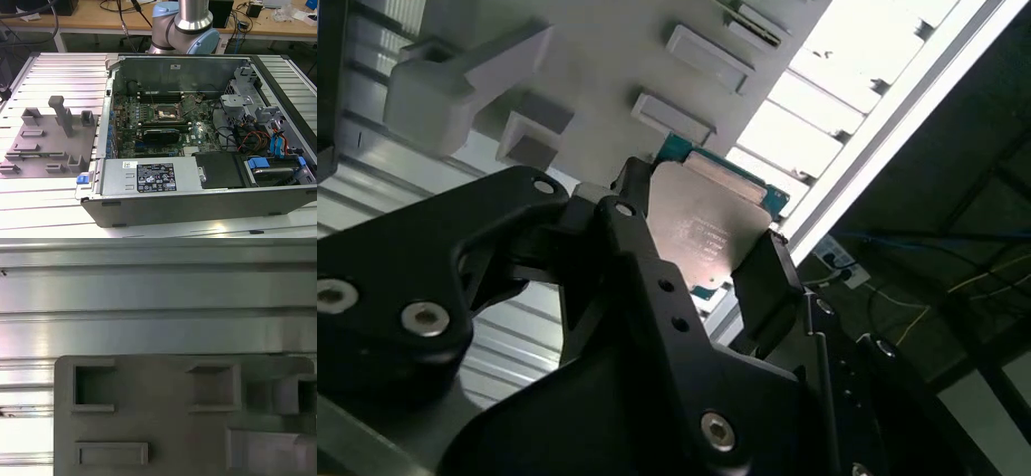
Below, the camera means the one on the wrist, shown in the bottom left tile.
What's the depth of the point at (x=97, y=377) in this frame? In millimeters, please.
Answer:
327 millimeters
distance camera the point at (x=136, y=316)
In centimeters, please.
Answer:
34.7 centimeters
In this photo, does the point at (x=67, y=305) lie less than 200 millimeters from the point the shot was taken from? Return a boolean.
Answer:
false
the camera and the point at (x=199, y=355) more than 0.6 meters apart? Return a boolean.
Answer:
false
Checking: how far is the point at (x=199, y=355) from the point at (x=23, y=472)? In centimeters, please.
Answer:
17.5 centimeters
